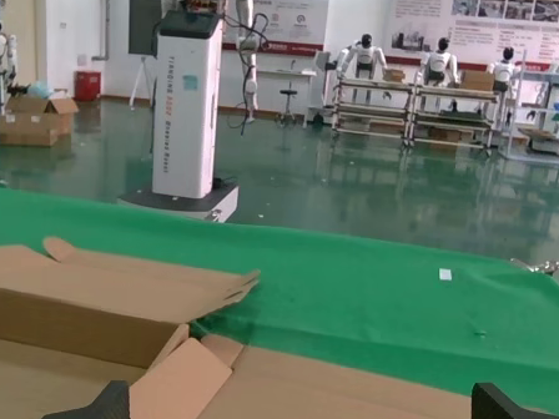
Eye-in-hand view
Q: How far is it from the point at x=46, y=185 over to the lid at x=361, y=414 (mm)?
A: ~3707 mm
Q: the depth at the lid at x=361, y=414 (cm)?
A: ~41.3 cm
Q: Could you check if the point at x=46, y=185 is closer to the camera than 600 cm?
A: yes
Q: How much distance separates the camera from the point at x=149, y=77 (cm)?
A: ~688.3 cm
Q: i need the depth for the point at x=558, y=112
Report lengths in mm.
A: ~5614 mm
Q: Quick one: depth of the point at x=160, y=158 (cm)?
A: ~255.8 cm
